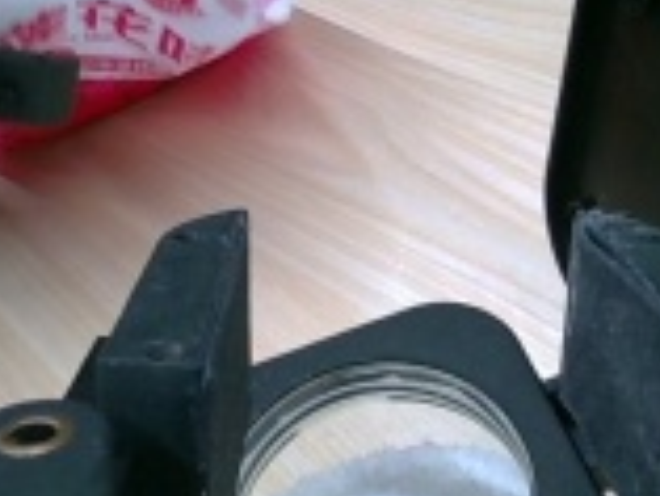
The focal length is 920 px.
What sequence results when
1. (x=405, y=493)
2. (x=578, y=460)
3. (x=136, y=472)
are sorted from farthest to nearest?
(x=405, y=493) → (x=578, y=460) → (x=136, y=472)

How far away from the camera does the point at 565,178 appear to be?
168 mm

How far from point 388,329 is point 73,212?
0.218m

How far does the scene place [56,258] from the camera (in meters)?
0.348

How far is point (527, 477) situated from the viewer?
164 millimetres

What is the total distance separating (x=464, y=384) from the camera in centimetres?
17.3

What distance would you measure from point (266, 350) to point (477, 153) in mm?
109

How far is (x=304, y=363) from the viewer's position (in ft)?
0.599

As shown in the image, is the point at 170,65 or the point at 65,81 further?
the point at 170,65

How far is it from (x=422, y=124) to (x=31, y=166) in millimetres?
170

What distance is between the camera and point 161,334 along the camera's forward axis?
0.250 feet

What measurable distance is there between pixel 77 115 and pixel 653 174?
30.8 cm

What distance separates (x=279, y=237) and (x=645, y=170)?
7.80 inches

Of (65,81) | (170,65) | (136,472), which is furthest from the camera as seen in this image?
(170,65)

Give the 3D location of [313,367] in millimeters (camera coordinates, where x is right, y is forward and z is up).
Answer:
(-3, 181, -24)

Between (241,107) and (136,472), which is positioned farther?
(241,107)

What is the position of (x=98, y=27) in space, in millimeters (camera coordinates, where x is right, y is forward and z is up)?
(-81, 319, 78)

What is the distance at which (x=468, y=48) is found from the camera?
1.250 feet

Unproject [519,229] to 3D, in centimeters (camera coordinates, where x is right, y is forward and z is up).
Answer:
(6.3, 30.6, 0.7)

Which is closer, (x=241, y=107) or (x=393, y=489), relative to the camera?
(x=393, y=489)

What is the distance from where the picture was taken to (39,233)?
1.184 ft

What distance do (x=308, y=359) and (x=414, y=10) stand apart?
0.265 m

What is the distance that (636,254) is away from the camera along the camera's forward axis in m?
0.090
